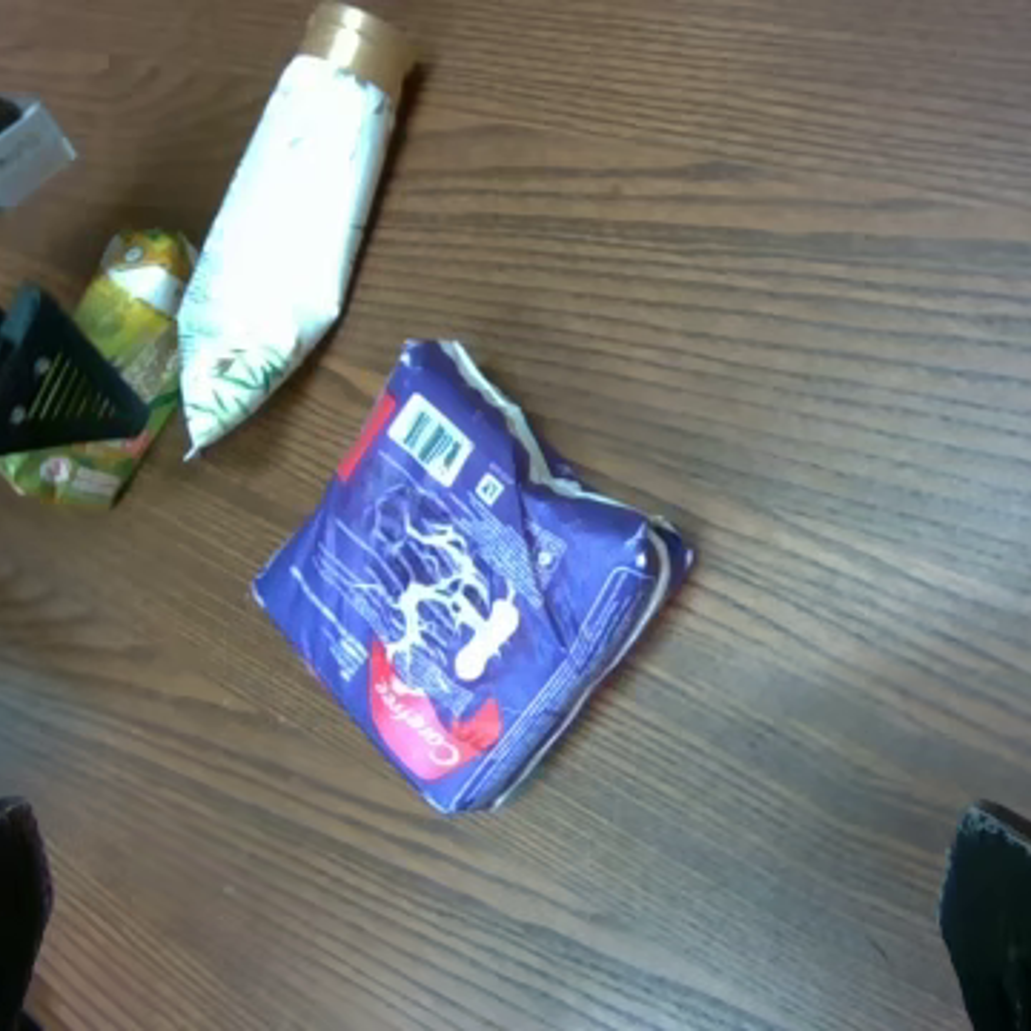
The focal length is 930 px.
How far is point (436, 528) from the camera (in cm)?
32.7
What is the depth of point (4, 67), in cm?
56.1
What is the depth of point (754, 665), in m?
0.33
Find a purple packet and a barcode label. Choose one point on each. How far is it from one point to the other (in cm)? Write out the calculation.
Purple packet: at (471, 582), depth ≈ 31.7 cm
Barcode label: at (425, 433), depth ≈ 33.2 cm
Gap in the image plane ≈ 5.4 cm
Depth gap = 33.2 - 31.7 = 1.5 cm
Total distance = √(gap in the image plane² + depth gap²) = √(5.4² + 1.5²) = 5.6 cm
